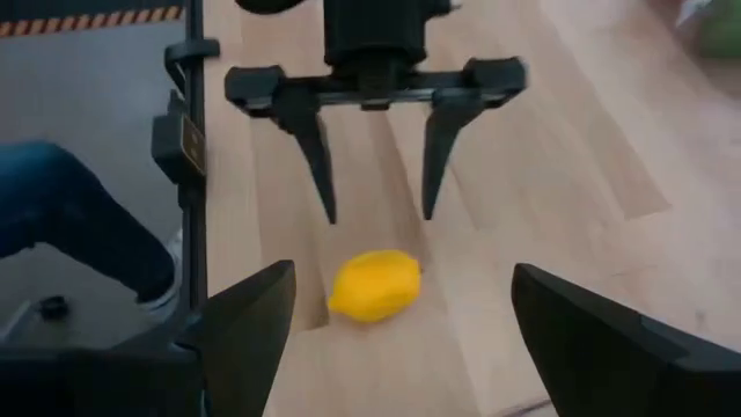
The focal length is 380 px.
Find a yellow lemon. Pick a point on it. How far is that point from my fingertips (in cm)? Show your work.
Where the fingertips would meet: at (411, 274), depth ≈ 10.9 cm
Yellow lemon: at (376, 282), depth ≈ 26.7 cm
Ahead = object depth − fingertip depth = 26.7 − 10.9 = 15.8 cm
Right of the fingertips ≈ -0.9 cm
Down from the fingertips ≈ 3.2 cm
Straight-line distance = √(ahead² + right² + down²) = √(15.8² + (-0.9)² + 3.2²) = 16.1 cm
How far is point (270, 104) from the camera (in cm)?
23.0
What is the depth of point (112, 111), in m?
1.361
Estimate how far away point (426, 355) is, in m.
0.289
